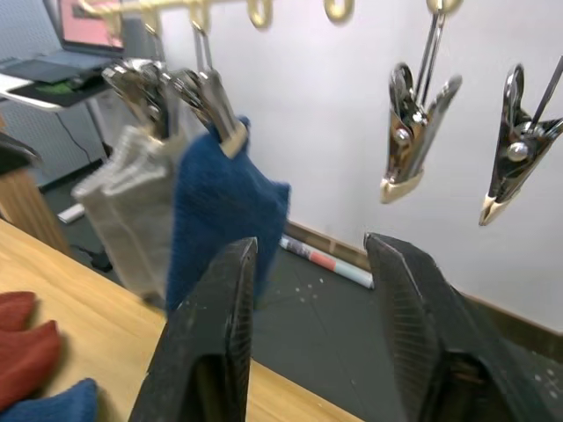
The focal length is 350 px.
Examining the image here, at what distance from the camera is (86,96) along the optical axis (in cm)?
85.5

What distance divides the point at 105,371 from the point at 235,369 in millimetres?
291

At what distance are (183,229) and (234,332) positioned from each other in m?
0.150

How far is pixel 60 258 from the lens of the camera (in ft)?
1.329

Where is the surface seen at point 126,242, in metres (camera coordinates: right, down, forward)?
(-0.120, 0.027, 0.265)

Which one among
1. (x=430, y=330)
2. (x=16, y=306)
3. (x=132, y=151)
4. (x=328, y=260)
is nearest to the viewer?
(x=430, y=330)

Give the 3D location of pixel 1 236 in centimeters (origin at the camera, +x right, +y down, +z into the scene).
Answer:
(-36.9, 3.9, 44.7)

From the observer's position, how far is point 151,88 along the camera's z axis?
0.197 meters

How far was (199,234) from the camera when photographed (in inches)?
8.18

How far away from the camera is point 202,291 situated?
0.236 ft

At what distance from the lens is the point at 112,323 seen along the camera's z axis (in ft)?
1.079

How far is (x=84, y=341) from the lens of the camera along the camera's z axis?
31.5 cm

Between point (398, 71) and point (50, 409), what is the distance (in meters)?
0.340

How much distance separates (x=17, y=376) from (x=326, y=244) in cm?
99.0

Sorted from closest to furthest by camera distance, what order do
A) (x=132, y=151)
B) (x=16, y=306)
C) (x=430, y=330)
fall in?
(x=430, y=330) < (x=132, y=151) < (x=16, y=306)

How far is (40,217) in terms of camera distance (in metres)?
0.504

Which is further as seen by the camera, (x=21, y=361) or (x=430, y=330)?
(x=21, y=361)

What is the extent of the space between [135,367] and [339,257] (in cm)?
96.0

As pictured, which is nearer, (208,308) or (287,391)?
(208,308)

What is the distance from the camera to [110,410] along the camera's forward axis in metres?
0.264

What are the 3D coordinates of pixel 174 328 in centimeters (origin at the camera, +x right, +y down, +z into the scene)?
(-2.0, 2.3, 6.5)

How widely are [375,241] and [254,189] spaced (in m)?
0.111

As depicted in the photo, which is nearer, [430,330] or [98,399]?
[430,330]
